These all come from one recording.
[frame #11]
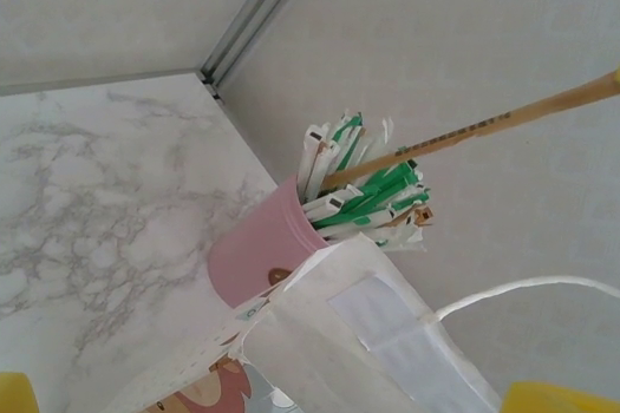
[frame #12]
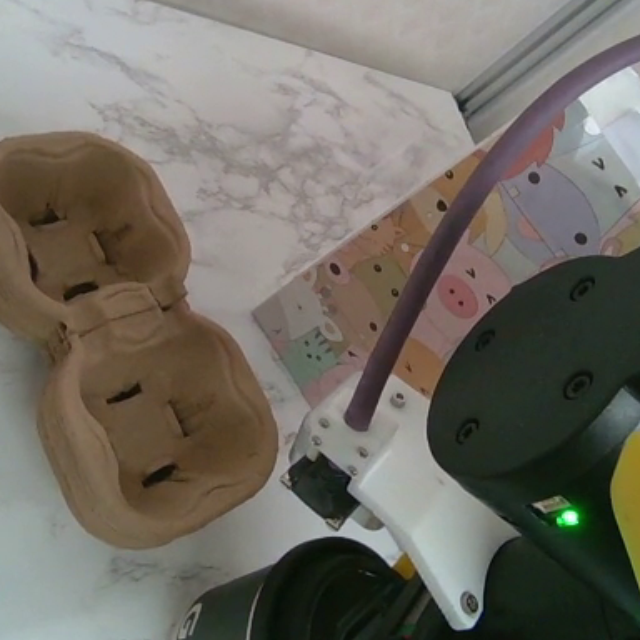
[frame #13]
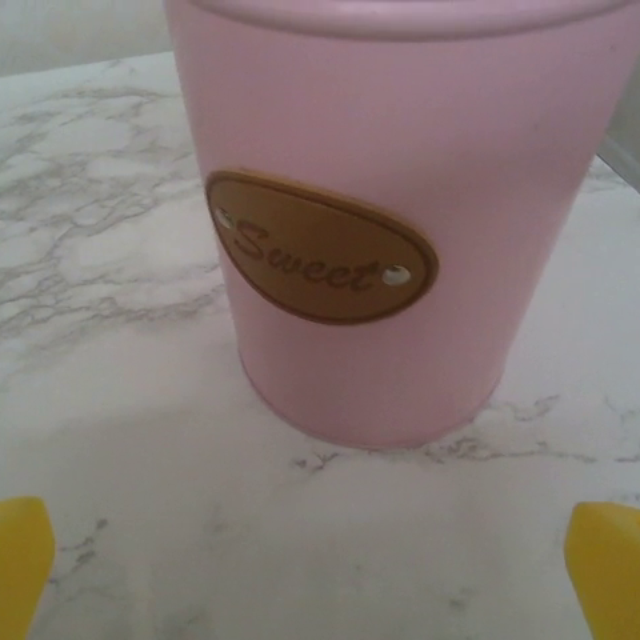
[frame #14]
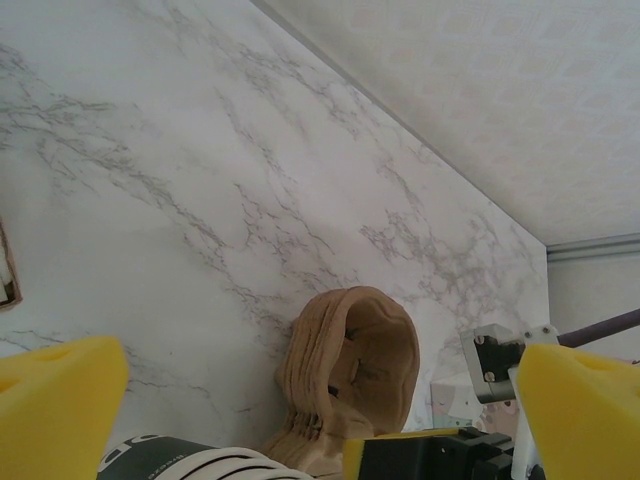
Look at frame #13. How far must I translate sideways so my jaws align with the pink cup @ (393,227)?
1.6 centimetres to the right.
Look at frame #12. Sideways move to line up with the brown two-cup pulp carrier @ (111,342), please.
8.8 centimetres to the left.
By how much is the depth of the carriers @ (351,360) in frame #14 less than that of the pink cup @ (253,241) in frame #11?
14.0 centimetres.
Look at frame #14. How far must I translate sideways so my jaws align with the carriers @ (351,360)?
2.4 centimetres to the right.
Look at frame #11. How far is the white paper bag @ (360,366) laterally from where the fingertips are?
5.7 centimetres to the right.
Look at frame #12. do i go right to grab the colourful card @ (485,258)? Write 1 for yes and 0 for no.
1
